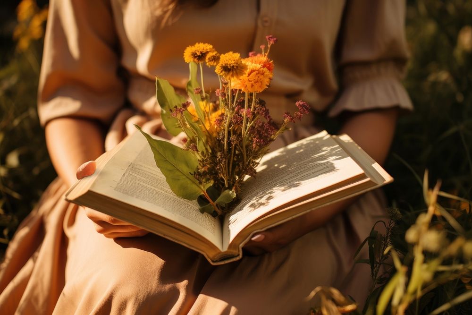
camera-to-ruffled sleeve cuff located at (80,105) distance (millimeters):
887
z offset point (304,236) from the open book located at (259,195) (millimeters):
102
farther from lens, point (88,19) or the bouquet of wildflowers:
point (88,19)
